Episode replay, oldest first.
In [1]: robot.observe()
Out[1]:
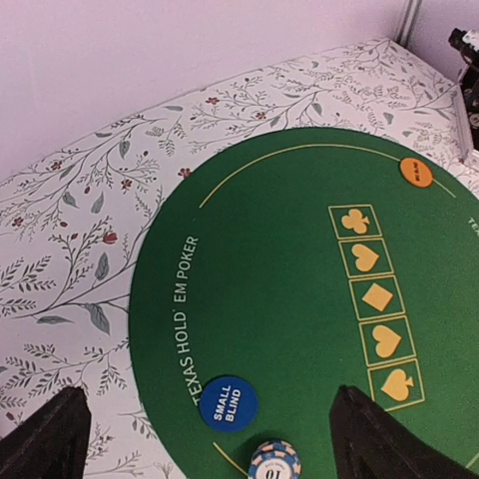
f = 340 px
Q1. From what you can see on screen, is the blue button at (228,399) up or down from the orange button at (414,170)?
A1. Down

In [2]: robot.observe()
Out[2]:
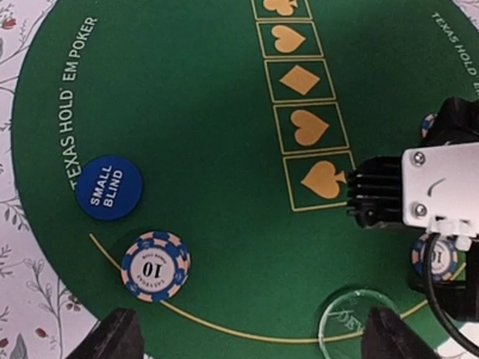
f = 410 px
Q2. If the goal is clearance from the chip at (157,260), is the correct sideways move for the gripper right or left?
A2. Right

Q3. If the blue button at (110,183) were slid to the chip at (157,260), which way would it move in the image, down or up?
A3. Down

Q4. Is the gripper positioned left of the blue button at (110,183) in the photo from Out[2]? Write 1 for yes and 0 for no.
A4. 0

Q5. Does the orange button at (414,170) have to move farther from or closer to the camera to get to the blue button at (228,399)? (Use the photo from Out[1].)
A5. Closer

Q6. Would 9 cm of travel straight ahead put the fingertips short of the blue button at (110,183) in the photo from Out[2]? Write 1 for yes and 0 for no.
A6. 1

